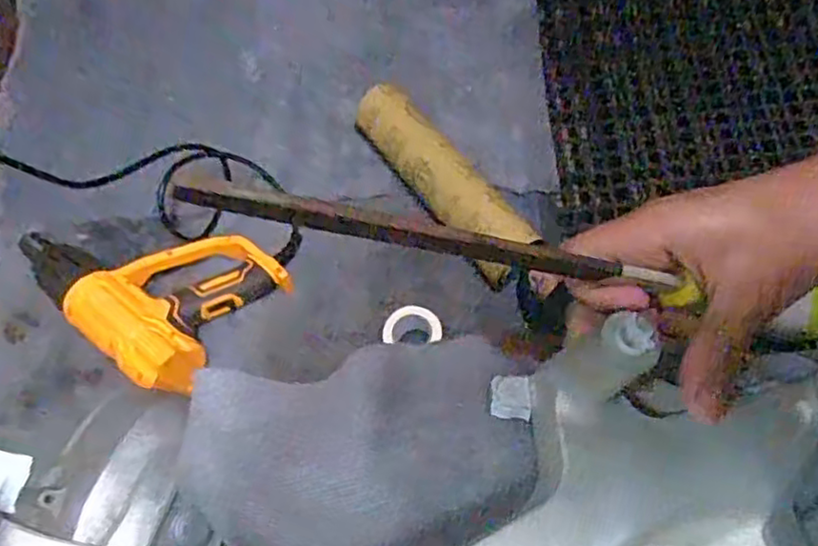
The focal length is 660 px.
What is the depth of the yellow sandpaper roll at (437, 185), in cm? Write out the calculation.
Opposite edges: (362, 96), (509, 270)
Real span ≈ 26.7 cm
Span in pixels = √((509 − 362)² + (270 − 96)²) = 228 px
Depth = focal length × real span ÷ span in pixels = 660 × 26.7 ÷ 228 = 77.3 cm
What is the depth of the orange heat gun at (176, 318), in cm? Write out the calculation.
Opposite edges: (38, 284), (292, 284)
Real span ≈ 28.5 cm
Span in pixels = 292 − 38 = 254 px
Depth = focal length × real span ÷ span in pixels = 660 × 28.5 ÷ 254 = 74.1 cm
